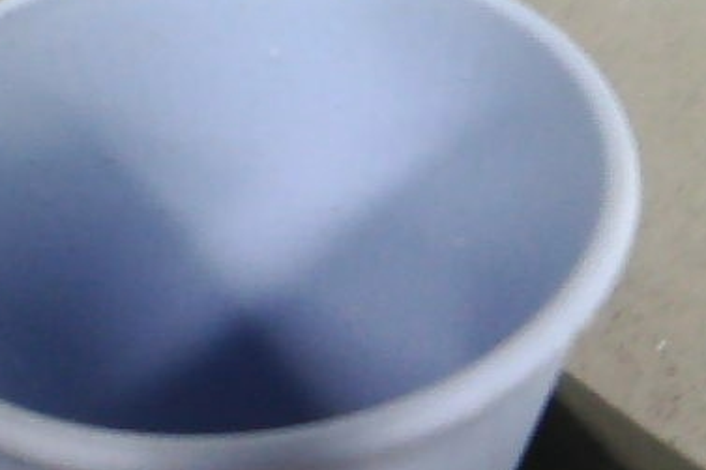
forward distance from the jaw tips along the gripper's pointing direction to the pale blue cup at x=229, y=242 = 22 mm
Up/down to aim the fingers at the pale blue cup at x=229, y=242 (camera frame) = up
